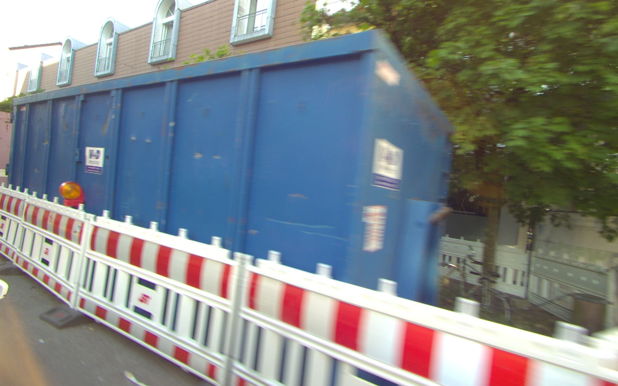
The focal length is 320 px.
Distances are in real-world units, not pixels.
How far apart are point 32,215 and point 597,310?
7600 millimetres

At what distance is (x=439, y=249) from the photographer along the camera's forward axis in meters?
3.08

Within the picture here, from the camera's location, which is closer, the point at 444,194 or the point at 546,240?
the point at 444,194

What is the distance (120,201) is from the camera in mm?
3491

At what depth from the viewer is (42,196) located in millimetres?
4672

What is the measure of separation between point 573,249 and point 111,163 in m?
7.27

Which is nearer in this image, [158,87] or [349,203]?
[349,203]

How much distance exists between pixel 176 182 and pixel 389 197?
1892 millimetres

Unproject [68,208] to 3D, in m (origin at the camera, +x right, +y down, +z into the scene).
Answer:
(-2.89, 0.19, 3.90)

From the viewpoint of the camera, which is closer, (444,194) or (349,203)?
(349,203)

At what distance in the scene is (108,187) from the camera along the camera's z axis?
3.58 metres

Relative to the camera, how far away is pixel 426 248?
2619mm

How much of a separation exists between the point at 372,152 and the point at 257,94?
1010 millimetres

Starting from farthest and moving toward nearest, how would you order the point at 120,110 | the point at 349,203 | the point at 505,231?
the point at 505,231 → the point at 120,110 → the point at 349,203

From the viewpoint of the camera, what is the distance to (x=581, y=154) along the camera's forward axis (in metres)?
3.36

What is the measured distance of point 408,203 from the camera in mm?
2669

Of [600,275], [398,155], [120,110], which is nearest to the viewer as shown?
[398,155]

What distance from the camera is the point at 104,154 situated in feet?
11.8

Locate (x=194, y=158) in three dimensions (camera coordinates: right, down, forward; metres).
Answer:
(-1.01, -0.29, 2.85)

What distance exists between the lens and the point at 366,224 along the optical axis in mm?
1983

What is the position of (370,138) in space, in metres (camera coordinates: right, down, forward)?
(0.37, -0.31, 1.96)

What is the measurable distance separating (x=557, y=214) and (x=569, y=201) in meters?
1.47

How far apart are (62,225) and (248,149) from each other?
9.37ft
